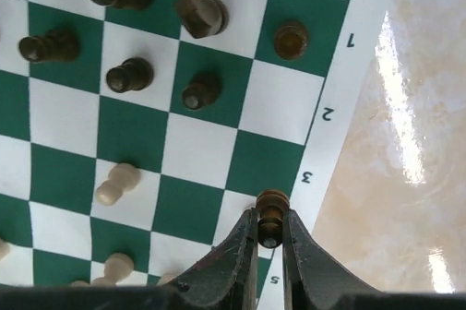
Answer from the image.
how big is the small black corner pawn at (58, 45) lengthwise
I need it in metres. Round it. Leave out the unit. 0.03
How far is the dark pawn at (135, 75) from where the picture was taken in metres? Round it. Leave out the unit. 0.17
what is distance of the board to the camera
I need it in metres. Round it. Leave out the unit. 0.20
